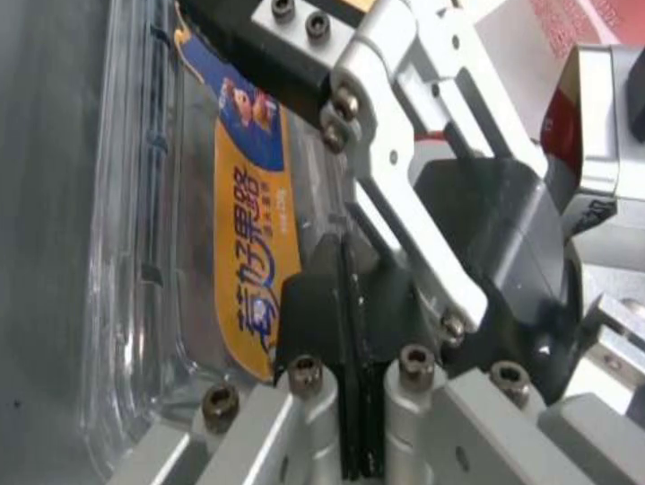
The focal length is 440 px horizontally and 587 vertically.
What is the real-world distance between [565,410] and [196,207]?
12.7 centimetres

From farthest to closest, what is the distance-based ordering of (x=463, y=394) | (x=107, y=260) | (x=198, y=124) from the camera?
(x=198, y=124) → (x=107, y=260) → (x=463, y=394)

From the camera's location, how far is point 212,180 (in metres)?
0.172

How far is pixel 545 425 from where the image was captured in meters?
0.083

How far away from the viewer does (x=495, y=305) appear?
0.339 ft

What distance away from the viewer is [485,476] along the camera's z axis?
2.95 inches

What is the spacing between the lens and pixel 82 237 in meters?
0.124

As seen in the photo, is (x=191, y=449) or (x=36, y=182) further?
(x=36, y=182)

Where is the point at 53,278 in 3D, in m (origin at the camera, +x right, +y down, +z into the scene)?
(-0.072, 0.007, 0.113)

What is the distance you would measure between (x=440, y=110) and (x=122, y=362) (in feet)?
0.333

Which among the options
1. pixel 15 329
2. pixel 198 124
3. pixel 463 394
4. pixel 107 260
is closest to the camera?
pixel 463 394

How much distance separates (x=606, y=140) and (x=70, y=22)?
17.1 cm

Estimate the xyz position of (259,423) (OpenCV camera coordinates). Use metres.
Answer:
(-0.012, 0.025, 0.081)

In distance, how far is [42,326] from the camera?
0.107 meters

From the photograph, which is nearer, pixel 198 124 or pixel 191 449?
pixel 191 449

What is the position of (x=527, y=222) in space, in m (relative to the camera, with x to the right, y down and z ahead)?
(0.047, -0.004, 0.102)

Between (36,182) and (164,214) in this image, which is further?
(164,214)

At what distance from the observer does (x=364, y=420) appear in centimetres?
10.5

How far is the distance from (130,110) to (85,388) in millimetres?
76

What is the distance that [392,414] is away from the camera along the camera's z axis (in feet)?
0.311

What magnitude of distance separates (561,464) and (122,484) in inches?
2.84

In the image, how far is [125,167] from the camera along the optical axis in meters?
0.144
